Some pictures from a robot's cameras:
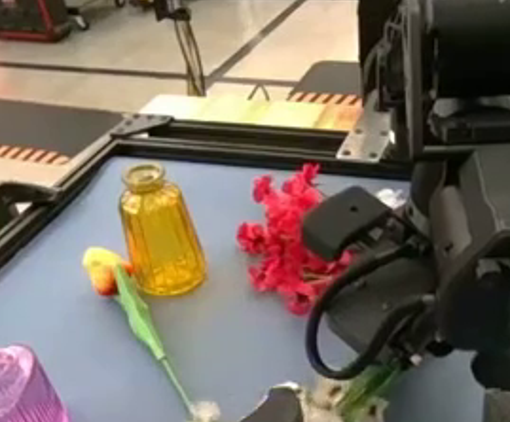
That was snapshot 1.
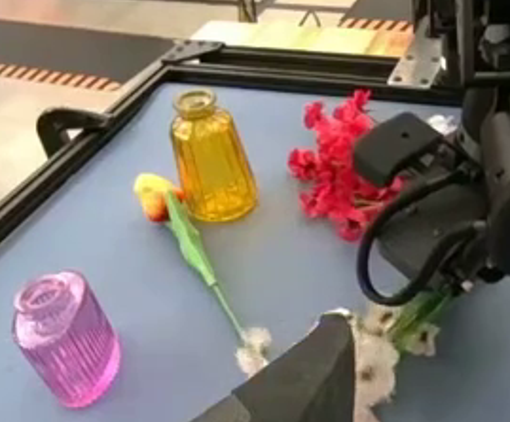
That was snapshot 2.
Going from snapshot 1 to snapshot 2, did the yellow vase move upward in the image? yes
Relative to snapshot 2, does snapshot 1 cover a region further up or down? up
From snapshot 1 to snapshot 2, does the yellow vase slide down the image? no
